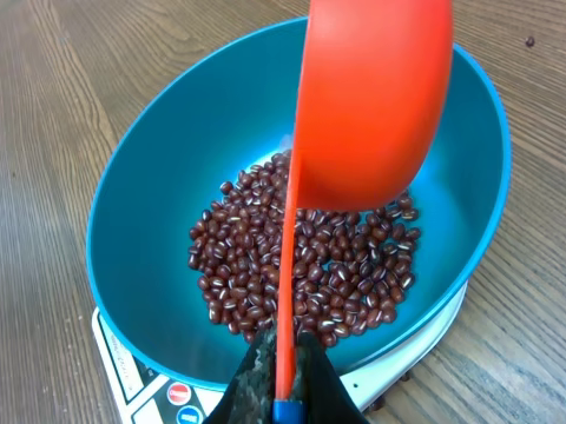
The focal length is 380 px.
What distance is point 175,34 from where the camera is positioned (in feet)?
1.44

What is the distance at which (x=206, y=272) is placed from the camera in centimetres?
19.8

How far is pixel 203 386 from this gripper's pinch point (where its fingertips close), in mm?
34

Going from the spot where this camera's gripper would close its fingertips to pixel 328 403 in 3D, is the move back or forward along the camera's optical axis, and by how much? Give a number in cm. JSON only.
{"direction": "back", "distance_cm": 3.5}

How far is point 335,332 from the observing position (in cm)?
16.1

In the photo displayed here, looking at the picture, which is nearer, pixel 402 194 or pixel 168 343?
pixel 168 343

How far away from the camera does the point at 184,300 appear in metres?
0.18

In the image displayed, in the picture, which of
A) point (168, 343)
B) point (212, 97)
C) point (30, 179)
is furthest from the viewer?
point (30, 179)

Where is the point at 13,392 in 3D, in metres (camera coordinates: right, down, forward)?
(-0.183, 0.123, 0.264)

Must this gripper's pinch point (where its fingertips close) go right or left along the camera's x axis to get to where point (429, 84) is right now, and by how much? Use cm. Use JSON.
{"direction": "right", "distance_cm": 2.4}

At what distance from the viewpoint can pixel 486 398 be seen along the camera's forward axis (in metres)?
0.17

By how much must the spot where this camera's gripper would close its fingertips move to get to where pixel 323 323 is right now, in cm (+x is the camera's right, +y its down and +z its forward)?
(1.4, 1.3, 6.7)

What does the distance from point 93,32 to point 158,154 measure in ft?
1.41

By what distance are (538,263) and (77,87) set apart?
489 millimetres

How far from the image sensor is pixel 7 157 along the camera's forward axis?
429 mm

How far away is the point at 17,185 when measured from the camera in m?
0.39

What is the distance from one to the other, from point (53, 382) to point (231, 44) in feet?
0.80

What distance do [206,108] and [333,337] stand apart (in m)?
0.14

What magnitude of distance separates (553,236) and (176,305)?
0.634 ft

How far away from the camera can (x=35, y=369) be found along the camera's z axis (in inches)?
10.54

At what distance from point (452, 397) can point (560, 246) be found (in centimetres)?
9.5

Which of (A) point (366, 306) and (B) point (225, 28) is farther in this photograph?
(B) point (225, 28)

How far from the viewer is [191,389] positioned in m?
0.20

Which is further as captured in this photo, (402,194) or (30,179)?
(30,179)

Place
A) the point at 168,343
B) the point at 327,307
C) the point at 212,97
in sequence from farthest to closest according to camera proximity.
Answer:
the point at 212,97 → the point at 327,307 → the point at 168,343

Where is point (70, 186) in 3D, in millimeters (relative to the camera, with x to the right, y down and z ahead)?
(-198, -24, 361)

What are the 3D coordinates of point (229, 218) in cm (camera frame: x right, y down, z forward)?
(-2.9, 0.3, 20.8)
